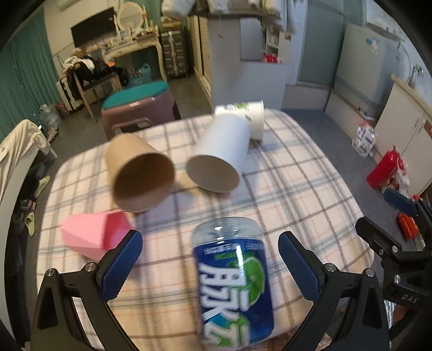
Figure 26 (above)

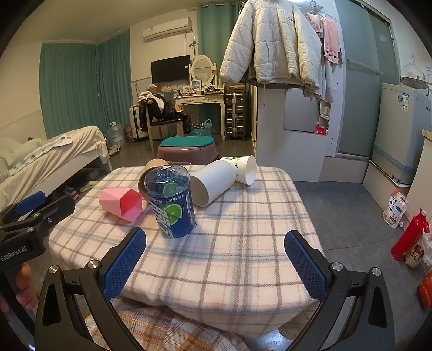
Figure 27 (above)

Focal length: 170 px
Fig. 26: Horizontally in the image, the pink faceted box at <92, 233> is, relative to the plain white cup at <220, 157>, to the left.
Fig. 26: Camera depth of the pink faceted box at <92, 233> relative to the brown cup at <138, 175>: closer.
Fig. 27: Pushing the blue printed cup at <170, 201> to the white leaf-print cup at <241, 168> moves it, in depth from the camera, farther
